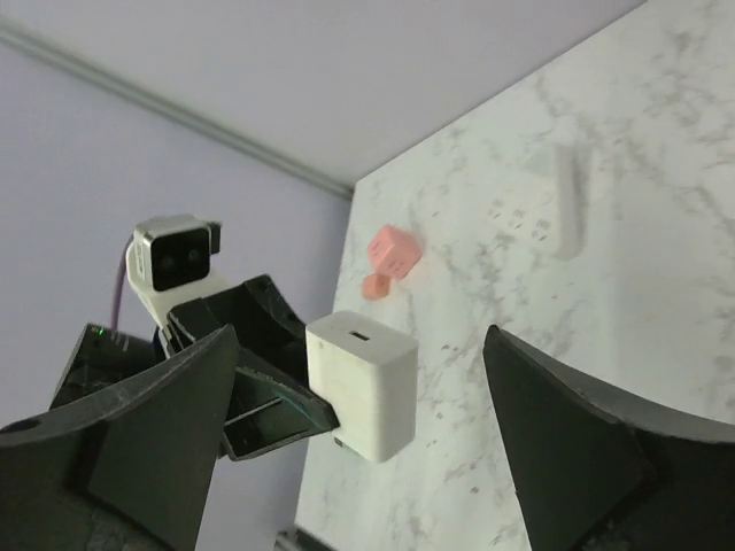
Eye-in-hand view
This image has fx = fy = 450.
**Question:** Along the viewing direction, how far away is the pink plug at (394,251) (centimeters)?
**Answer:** 70.7 centimeters

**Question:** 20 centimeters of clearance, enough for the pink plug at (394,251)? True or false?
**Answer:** true

